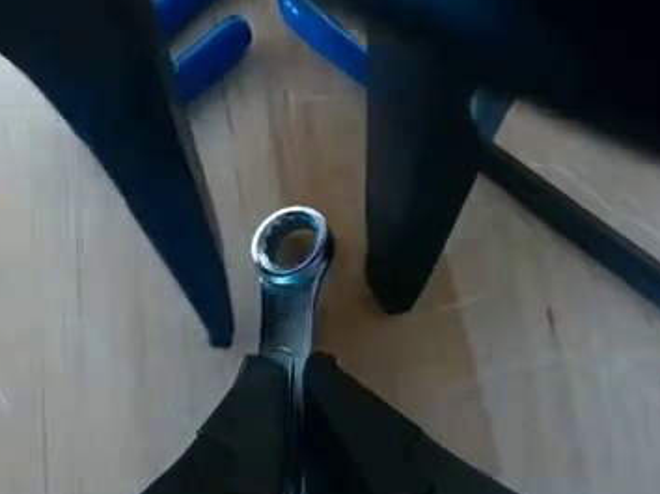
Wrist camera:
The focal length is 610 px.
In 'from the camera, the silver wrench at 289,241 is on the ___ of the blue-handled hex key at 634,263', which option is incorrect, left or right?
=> Right.
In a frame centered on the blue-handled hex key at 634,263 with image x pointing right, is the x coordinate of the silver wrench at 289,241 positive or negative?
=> Negative.
